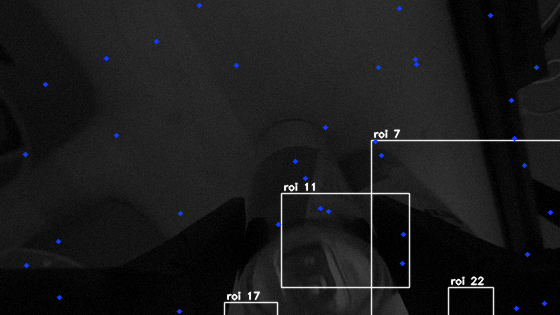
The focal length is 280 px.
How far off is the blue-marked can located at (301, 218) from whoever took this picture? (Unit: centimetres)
8.9 centimeters.
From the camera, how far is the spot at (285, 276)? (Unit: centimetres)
8.4 centimeters.
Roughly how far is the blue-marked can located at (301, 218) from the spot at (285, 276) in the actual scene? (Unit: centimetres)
1.8 centimeters.
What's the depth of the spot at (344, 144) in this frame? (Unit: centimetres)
21.3 centimeters.
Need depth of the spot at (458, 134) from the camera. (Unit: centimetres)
21.1 centimeters.
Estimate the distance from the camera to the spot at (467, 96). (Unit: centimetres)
20.0 centimeters.
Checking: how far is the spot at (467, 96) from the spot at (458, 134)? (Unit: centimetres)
2.8 centimeters.
